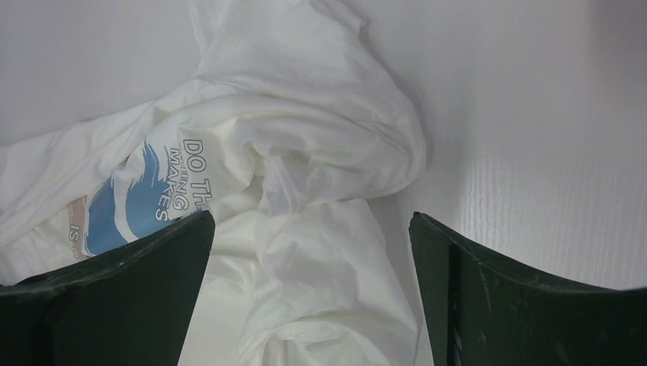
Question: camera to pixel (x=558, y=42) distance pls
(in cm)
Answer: The camera is 19.4 cm from pixel (x=558, y=42).

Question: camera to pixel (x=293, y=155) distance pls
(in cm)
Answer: The camera is 21.9 cm from pixel (x=293, y=155).

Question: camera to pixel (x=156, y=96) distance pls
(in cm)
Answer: The camera is 28.9 cm from pixel (x=156, y=96).

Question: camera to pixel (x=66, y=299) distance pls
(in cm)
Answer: The camera is 6.6 cm from pixel (x=66, y=299).

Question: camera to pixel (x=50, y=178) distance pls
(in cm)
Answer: The camera is 33.6 cm from pixel (x=50, y=178).

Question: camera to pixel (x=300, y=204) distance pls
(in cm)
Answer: The camera is 21.6 cm from pixel (x=300, y=204).

